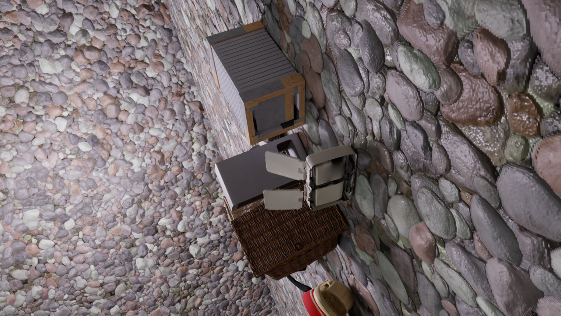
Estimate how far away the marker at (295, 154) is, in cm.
118.2
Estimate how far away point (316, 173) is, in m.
0.76
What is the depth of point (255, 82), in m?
0.90
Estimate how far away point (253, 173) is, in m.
1.01
